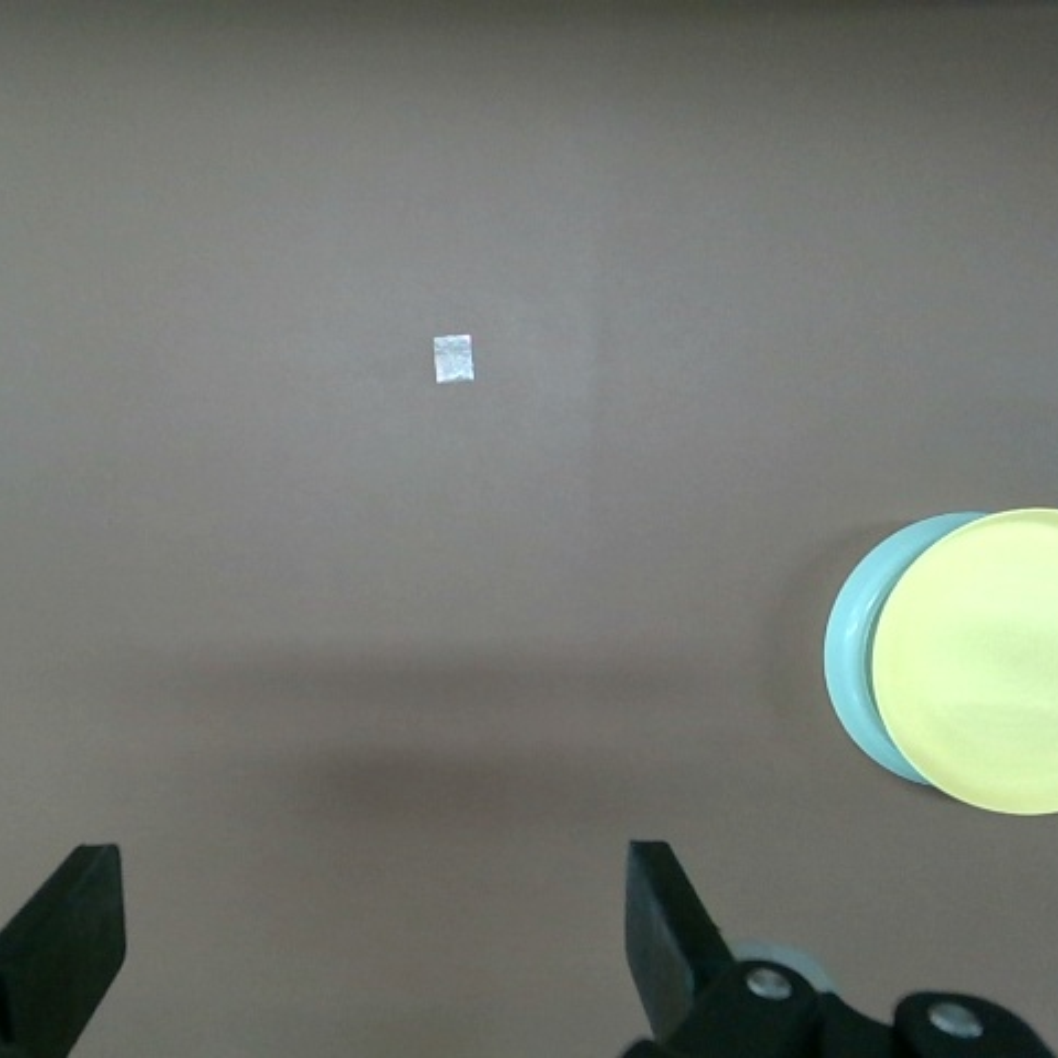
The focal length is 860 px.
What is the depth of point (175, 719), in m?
0.570
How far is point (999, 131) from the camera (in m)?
0.522
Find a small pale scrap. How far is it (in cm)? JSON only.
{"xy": [452, 347], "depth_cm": 54.5}
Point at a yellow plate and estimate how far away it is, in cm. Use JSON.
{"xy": [1001, 629], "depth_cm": 51.8}
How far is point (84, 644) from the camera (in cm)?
57.0
